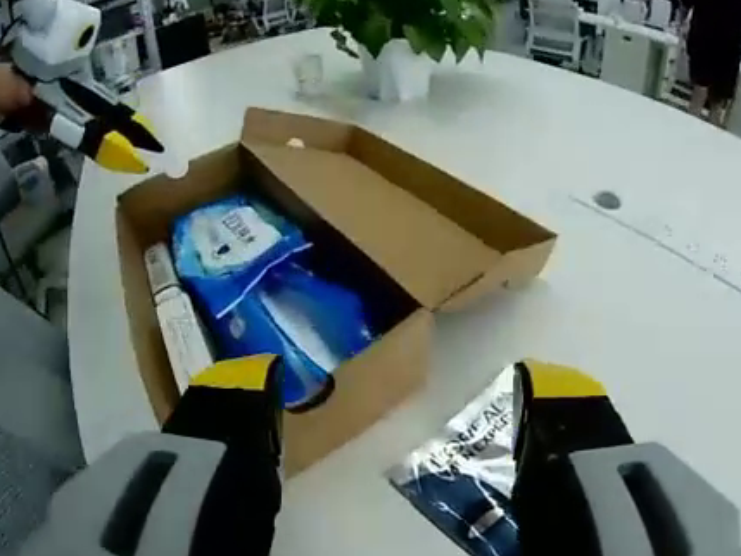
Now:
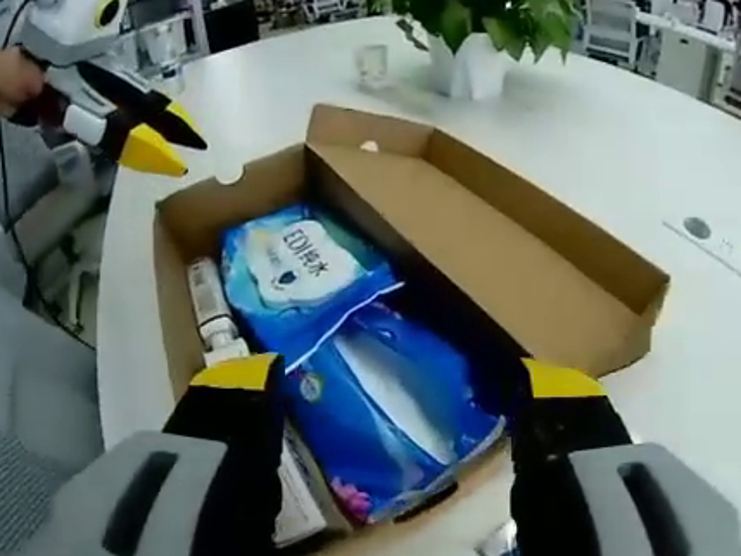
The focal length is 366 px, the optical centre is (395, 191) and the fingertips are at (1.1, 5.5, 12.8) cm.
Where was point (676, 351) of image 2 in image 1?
[571, 298]
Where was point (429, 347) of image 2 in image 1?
[333, 294]
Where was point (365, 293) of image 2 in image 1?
[281, 252]
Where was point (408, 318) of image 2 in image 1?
[318, 275]
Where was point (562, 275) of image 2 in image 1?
[453, 237]
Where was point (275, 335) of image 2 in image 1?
[214, 294]
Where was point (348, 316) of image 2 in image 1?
[267, 271]
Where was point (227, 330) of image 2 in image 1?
[176, 296]
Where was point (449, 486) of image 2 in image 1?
[328, 382]
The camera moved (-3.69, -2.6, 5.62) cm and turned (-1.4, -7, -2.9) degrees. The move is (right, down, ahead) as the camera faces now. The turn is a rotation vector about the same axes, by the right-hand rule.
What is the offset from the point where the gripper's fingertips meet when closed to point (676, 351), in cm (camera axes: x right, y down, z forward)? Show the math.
Same point in image 1: (571, 298)
Lens distortion: too large to triangulate
Estimated depth ≈ 20.8 cm
Right of the camera ≈ 22.5 cm
Down from the camera ≈ 12.9 cm
Offset = (right, down, depth) − fingertips = (22.5, 12.9, 20.8) − (1.1, 5.5, 12.8) = (21.4, 7.4, 8.0) cm
Is that point where the fingertips would close? no
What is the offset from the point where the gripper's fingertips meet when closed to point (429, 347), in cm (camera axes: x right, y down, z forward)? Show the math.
Same point in image 1: (333, 294)
Lens distortion: too large to triangulate
Estimated depth ≈ 18.7 cm
Right of the camera ≈ 1.8 cm
Down from the camera ≈ 8.6 cm
Offset = (right, down, depth) − fingertips = (1.8, 8.6, 18.7) − (1.1, 5.5, 12.8) = (0.7, 3.1, 5.9) cm
Is that point where the fingertips would close? no
